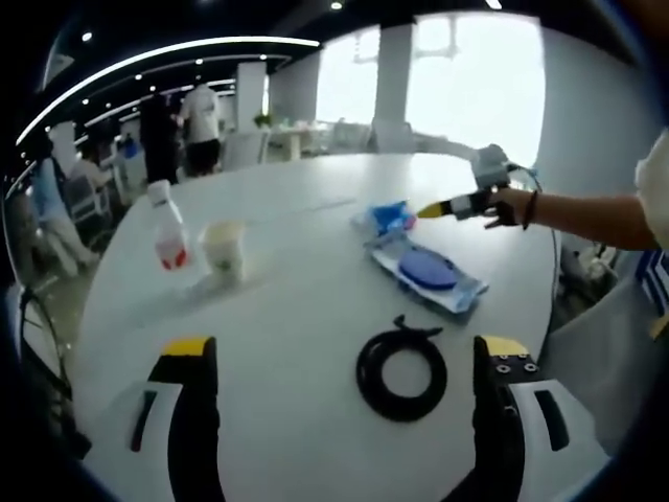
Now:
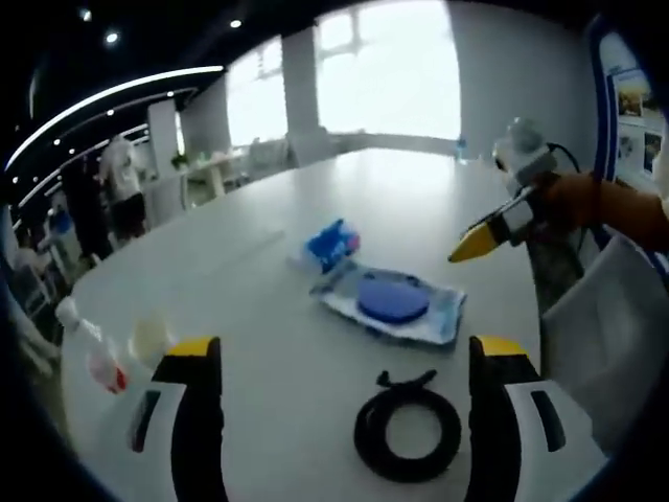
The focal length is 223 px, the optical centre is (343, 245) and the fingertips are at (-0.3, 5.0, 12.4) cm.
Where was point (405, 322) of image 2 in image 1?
[431, 289]
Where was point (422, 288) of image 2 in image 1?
[454, 271]
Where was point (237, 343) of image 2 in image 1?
[293, 269]
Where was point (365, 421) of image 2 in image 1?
[369, 353]
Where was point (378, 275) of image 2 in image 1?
[422, 250]
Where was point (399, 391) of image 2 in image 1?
[407, 335]
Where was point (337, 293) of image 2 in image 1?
[385, 251]
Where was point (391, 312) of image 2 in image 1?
[423, 278]
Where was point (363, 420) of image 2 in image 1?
[367, 351]
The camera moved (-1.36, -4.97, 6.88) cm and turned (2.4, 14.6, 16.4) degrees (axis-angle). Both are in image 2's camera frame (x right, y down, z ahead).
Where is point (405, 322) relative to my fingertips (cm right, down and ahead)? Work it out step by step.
Same point in image 1: (431, 289)
Lens distortion: too large to triangulate
Depth by eye: about 27.1 cm
Right of the camera: about 8.1 cm
Down from the camera: about 10.1 cm
Offset = (right, down, depth) - fingertips = (8.1, 10.1, 27.1) - (-0.3, 5.0, 12.4) = (8.4, 5.1, 14.7) cm
Between the fingers? no
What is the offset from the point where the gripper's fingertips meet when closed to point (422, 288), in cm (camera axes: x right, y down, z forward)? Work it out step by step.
Same point in image 1: (454, 271)
Lens distortion: too large to triangulate
Depth by eye: about 32.5 cm
Right of the camera: about 12.3 cm
Down from the camera: about 6.6 cm
Offset = (right, down, depth) - fingertips = (12.3, 6.6, 32.5) - (-0.3, 5.0, 12.4) = (12.6, 1.6, 20.1) cm
Between the fingers? no
